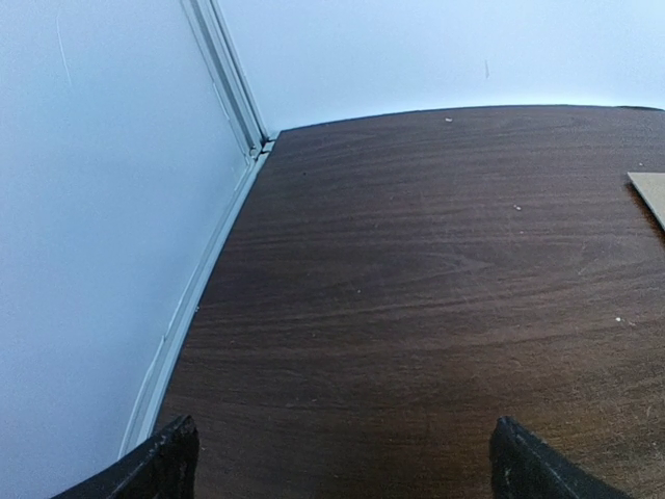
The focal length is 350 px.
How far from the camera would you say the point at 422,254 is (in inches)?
8.93

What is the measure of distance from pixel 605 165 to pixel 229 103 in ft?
1.37

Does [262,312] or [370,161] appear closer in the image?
[262,312]

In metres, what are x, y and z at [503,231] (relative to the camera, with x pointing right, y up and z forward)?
(0.112, 0.020, 0.224)

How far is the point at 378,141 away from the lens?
34.2cm

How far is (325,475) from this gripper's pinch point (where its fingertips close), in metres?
0.07

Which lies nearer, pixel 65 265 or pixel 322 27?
pixel 65 265

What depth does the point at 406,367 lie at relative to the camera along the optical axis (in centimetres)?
17.5

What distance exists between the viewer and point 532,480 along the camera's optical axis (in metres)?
0.07

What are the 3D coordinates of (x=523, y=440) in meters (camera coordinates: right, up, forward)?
(0.047, -0.047, 0.075)

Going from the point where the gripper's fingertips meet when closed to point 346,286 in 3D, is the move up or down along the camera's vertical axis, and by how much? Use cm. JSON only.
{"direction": "up", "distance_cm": 3.6}

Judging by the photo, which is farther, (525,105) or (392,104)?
(392,104)

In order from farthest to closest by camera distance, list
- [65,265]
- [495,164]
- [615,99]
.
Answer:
[615,99] > [495,164] > [65,265]

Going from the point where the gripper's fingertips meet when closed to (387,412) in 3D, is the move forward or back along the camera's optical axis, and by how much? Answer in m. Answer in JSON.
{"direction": "forward", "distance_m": 0.068}

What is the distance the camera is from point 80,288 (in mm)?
191

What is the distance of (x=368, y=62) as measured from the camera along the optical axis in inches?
14.48

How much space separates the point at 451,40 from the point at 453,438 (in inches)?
15.38

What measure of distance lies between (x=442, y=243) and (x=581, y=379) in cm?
12.5

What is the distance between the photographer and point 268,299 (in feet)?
0.75

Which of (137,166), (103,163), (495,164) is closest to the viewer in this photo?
(103,163)

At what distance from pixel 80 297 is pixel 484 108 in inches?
16.79

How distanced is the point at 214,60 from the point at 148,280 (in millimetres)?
272

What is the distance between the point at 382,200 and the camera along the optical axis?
27.4 cm

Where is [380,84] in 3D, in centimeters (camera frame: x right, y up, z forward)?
(4.8, 21.2, 38.7)

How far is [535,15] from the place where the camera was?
0.29m

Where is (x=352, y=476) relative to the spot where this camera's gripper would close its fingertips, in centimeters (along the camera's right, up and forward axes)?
(0.4, -4.8, 4.9)

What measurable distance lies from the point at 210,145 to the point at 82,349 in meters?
0.26
